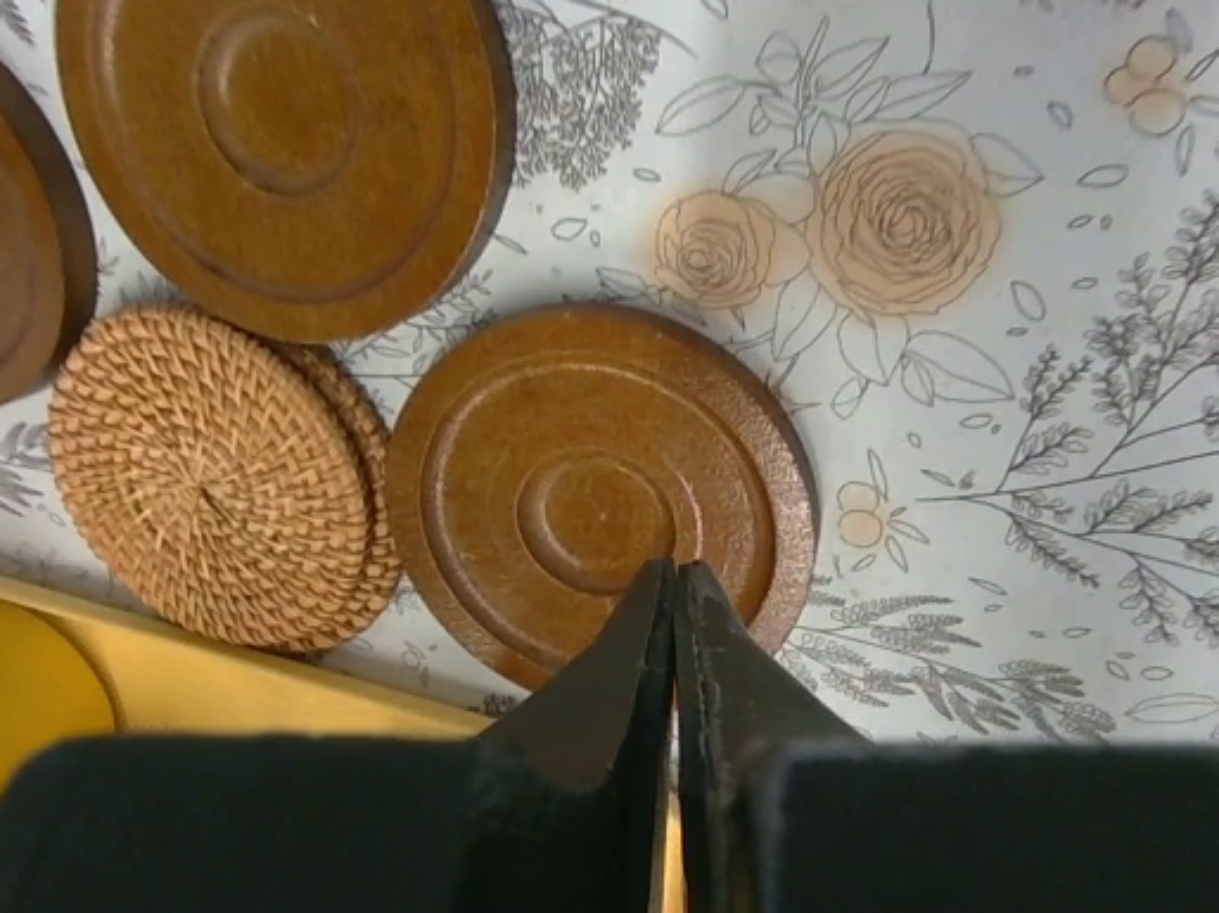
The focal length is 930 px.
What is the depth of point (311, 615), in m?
0.256
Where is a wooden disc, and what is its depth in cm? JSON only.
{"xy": [285, 67], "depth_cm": 20.3}
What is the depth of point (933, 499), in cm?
21.6
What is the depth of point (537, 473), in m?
0.227
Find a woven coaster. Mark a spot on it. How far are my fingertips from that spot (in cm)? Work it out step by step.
Where the fingertips would meet: pixel (677, 573), depth ≈ 14.9 cm
Woven coaster: pixel (212, 482), depth ≈ 24.7 cm
Forward = object depth - fingertip depth = 24.7 - 14.9 = 9.8 cm
Right of the fingertips ≈ -12.5 cm
Down from the fingertips ≈ -1.2 cm
Total distance = √(forward² + right² + down²) = √(9.8² + (-12.5)² + (-1.2)²) = 15.9 cm
